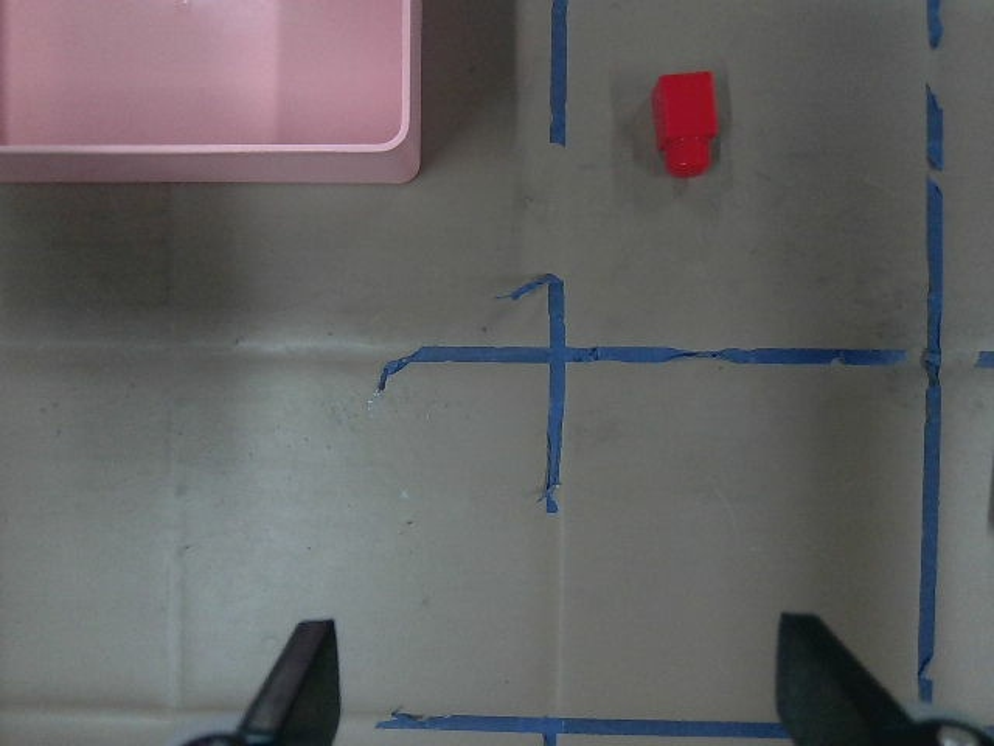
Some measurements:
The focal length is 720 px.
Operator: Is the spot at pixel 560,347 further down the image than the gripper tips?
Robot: No.
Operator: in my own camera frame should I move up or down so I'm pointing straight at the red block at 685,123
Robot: The answer is up.
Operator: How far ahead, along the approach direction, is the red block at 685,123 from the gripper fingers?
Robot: Around 286 millimeters forward.
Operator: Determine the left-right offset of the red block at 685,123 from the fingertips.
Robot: 98 millimeters to the right to line up with the red block at 685,123.
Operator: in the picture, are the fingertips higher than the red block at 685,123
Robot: No.
